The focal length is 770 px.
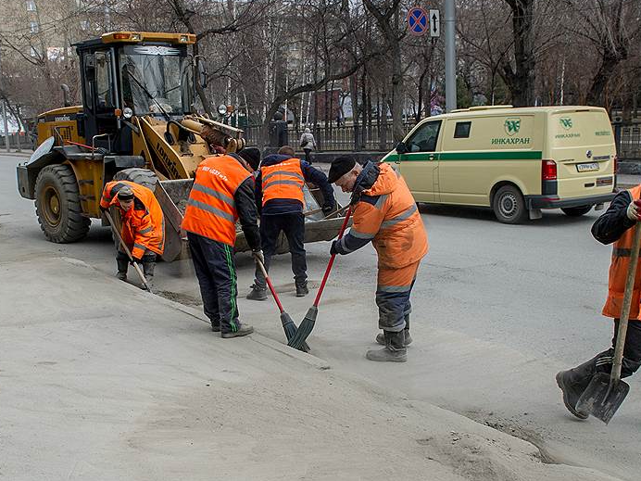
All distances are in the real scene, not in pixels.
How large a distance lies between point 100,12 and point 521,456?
98.7 feet

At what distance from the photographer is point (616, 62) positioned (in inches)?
828

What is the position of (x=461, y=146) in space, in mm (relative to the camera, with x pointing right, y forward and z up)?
(2480, 13591, 1646)

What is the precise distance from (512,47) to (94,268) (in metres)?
24.3

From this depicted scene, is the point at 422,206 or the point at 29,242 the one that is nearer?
the point at 29,242

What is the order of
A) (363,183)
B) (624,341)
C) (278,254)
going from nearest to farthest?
1. (624,341)
2. (363,183)
3. (278,254)

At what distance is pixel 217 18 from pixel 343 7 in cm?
501

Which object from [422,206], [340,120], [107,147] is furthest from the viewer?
[340,120]

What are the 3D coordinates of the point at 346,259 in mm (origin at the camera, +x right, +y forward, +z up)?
(362, 10582, -255)

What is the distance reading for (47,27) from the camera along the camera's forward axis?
53.9 m

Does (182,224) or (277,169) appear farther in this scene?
(277,169)

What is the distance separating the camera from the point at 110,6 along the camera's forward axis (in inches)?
1165

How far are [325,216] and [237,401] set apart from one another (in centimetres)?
558

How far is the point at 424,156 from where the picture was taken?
561 inches

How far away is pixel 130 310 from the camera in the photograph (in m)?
7.26

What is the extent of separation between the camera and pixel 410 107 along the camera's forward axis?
60.8 m

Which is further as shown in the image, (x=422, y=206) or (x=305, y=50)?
(x=305, y=50)

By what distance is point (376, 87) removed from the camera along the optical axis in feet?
122

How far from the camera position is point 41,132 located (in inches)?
547

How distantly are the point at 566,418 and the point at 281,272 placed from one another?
5.28 metres

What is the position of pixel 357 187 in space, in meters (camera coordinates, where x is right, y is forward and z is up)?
(0.28, 5.86, 0.40)

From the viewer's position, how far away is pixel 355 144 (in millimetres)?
29943

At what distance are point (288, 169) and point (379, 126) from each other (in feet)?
67.5
